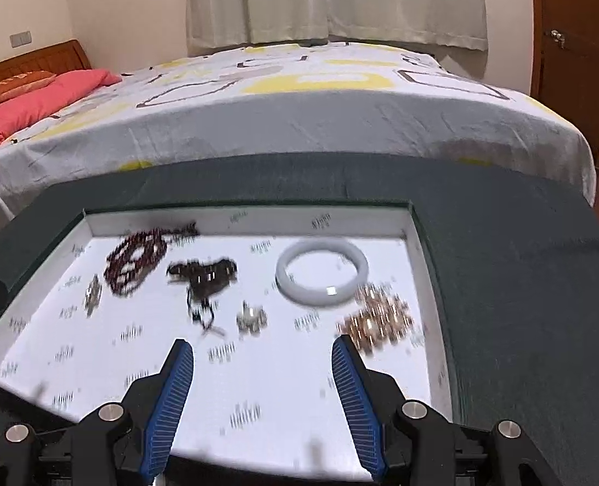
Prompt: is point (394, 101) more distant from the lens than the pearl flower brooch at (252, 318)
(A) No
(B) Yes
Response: (B)

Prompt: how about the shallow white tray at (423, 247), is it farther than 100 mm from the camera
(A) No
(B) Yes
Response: (B)

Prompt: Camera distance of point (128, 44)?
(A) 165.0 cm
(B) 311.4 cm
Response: (A)

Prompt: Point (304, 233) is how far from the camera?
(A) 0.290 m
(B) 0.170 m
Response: (A)

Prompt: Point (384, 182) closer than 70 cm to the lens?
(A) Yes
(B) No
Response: (A)

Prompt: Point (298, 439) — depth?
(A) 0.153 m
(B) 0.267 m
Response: (A)

